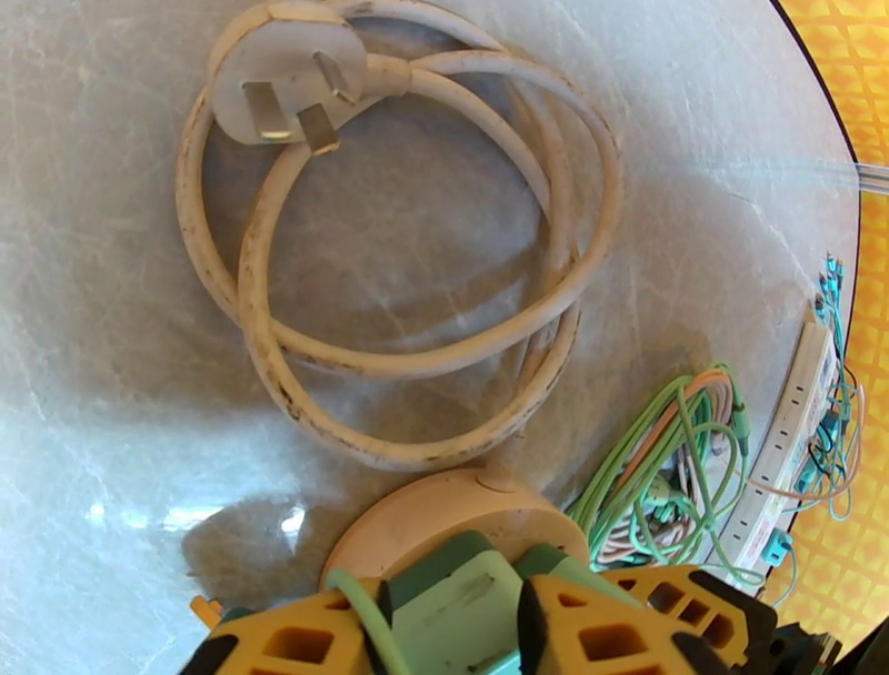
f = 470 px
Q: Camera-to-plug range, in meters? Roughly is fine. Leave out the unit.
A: 0.11
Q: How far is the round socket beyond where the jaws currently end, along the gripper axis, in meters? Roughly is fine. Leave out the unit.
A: 0.04
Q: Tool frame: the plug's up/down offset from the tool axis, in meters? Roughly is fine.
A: 0.02 down
